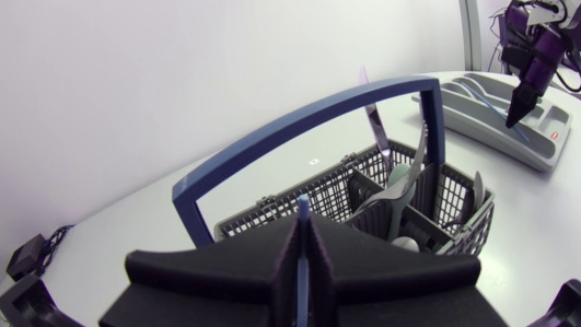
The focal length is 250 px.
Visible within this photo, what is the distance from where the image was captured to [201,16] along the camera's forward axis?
533 mm

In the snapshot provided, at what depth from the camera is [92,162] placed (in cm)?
54.4

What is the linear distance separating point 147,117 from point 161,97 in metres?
0.066

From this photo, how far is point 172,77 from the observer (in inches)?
22.35

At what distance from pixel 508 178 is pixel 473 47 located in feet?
2.268

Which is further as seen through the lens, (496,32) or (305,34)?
(496,32)

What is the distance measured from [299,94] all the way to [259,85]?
130 millimetres

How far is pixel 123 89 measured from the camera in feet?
1.702

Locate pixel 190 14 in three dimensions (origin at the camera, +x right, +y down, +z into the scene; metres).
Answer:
(-0.262, -0.378, 0.519)

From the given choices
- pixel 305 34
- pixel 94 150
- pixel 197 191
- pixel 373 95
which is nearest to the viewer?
pixel 197 191

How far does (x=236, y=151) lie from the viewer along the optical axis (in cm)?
12.9

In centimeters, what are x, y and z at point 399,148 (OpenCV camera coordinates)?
(12.3, -1.7, 26.0)

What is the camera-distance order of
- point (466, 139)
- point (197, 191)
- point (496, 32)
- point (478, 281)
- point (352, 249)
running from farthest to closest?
point (496, 32) → point (466, 139) → point (478, 281) → point (197, 191) → point (352, 249)

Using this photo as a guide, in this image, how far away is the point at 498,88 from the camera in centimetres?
48.2

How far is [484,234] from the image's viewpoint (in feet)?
0.560

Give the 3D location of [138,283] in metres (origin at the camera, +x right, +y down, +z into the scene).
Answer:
(-0.035, 0.027, 0.044)

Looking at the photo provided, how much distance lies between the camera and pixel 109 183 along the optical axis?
58.9 centimetres

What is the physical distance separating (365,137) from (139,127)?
0.579 meters

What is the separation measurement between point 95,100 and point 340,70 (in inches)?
29.51

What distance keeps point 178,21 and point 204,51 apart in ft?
0.367

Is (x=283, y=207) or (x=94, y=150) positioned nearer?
(x=283, y=207)

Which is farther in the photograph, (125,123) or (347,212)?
(125,123)

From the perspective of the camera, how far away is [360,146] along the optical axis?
19.75 inches
